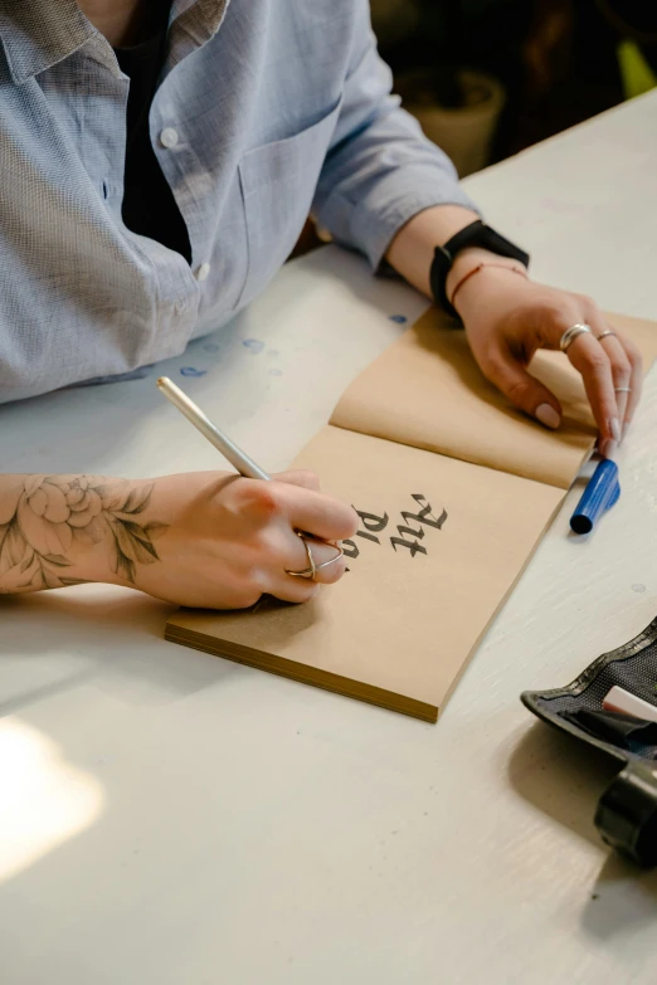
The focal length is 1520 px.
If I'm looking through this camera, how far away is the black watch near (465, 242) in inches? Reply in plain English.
Close to 43.4 inches.
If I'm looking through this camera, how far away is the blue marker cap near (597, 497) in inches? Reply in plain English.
Close to 35.4 inches.
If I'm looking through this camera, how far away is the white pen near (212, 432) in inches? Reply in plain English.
Close to 31.8 inches.
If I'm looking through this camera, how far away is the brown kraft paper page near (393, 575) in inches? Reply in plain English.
Close to 33.3 inches.
